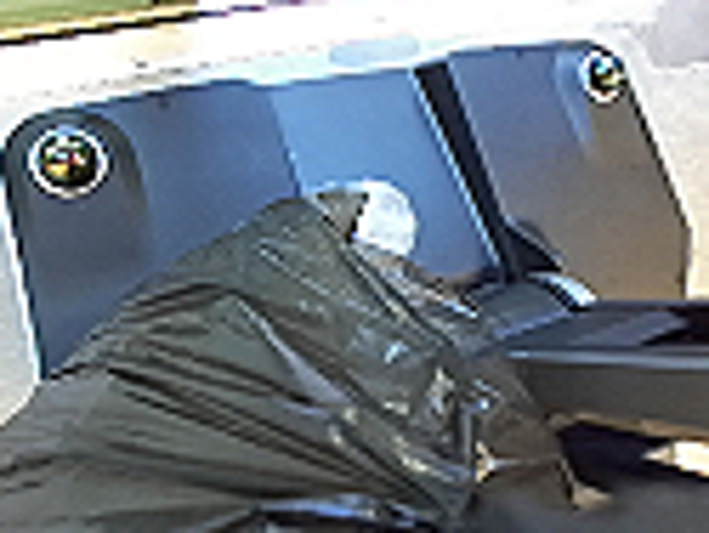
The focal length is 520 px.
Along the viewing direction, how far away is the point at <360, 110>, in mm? 538
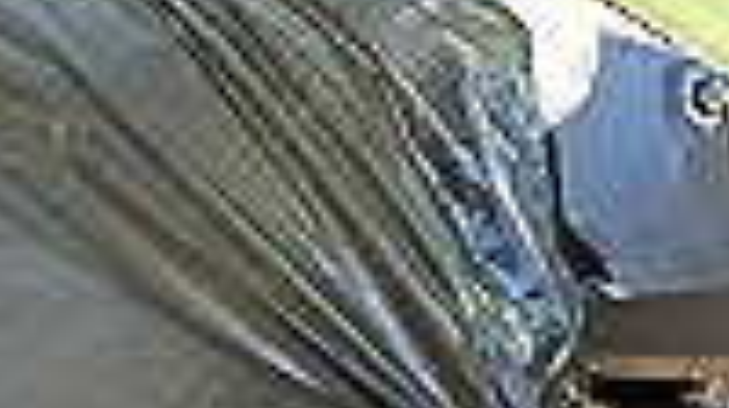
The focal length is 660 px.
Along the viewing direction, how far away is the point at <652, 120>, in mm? 604
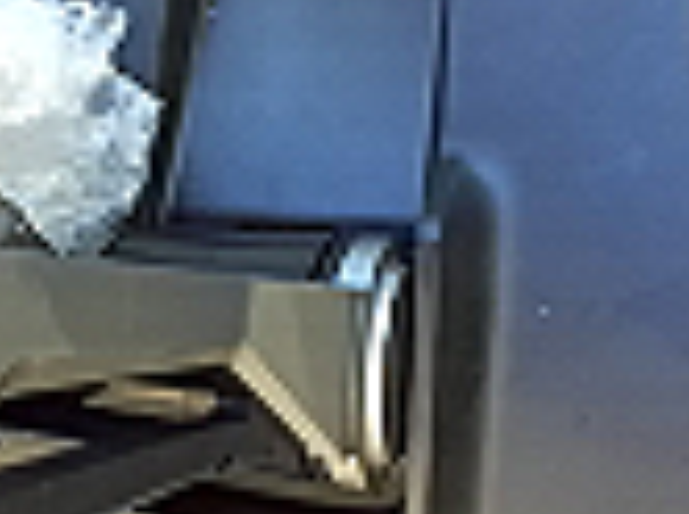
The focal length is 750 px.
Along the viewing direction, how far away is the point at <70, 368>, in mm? 193
